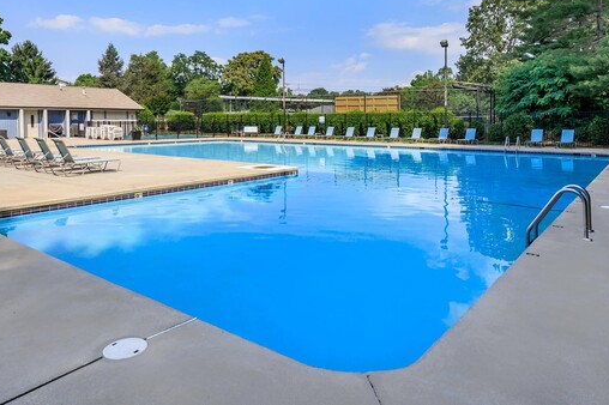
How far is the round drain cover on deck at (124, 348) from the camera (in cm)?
241.8
